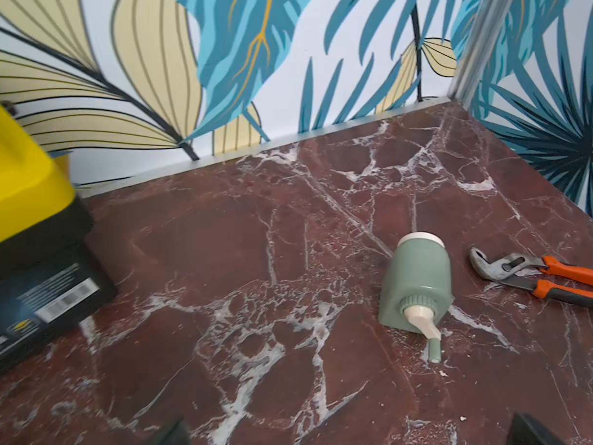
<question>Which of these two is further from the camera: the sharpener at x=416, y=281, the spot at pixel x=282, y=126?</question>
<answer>the spot at pixel x=282, y=126</answer>
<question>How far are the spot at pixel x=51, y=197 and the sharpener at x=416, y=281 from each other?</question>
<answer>around 10.7 in</answer>
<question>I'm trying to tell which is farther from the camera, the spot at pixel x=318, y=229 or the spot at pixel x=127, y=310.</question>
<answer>the spot at pixel x=318, y=229</answer>
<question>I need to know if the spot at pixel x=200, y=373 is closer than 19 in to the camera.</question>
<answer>yep</answer>
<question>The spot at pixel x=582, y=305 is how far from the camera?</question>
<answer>around 13.3 in</answer>
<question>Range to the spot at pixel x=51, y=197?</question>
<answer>around 9.5 in</answer>
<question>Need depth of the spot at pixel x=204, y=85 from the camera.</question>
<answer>around 17.8 in</answer>
